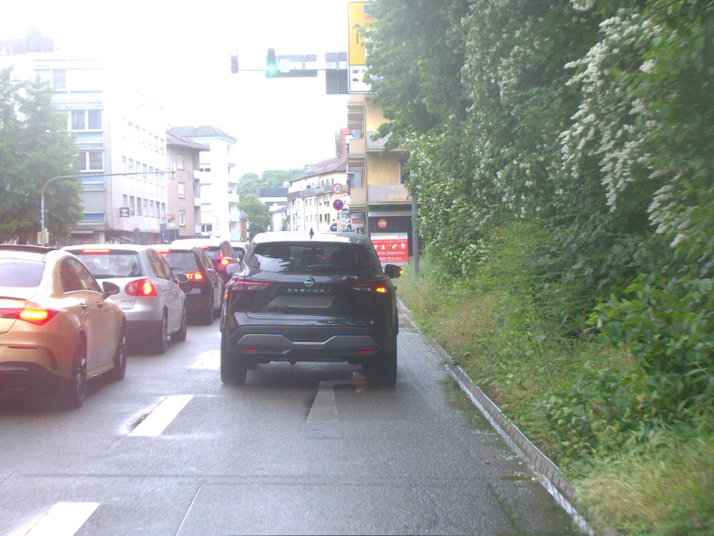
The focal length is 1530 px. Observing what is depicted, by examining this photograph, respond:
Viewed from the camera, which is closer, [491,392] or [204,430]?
[204,430]

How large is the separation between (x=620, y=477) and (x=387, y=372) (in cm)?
698

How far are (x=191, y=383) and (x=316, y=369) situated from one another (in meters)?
1.79

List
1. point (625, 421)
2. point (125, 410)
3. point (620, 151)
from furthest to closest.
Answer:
point (125, 410)
point (620, 151)
point (625, 421)

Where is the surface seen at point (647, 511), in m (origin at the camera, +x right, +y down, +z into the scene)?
(1.32, 1.10, 7.00)

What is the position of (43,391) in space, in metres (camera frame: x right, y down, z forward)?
(-2.65, 1.03, 12.89)

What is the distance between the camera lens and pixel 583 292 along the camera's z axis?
41.2 ft

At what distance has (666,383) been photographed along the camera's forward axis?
829 cm

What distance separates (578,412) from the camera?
9333mm

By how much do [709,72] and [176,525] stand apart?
3.80m

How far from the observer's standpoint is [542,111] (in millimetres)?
12027

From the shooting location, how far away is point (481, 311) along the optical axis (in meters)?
20.1

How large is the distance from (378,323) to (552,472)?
4867mm

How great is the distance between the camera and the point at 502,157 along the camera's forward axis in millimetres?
14112

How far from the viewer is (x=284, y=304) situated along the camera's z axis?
48.5ft

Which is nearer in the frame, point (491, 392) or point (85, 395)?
point (85, 395)

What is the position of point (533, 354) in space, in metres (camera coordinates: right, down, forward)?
(1.34, 0.65, 11.61)

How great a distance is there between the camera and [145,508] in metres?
8.79

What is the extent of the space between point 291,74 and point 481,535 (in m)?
43.0

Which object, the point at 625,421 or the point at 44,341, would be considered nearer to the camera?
the point at 625,421

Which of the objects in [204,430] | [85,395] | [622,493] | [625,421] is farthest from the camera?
[85,395]

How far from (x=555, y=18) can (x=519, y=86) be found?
0.81 m

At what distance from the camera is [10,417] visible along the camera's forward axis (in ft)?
42.1
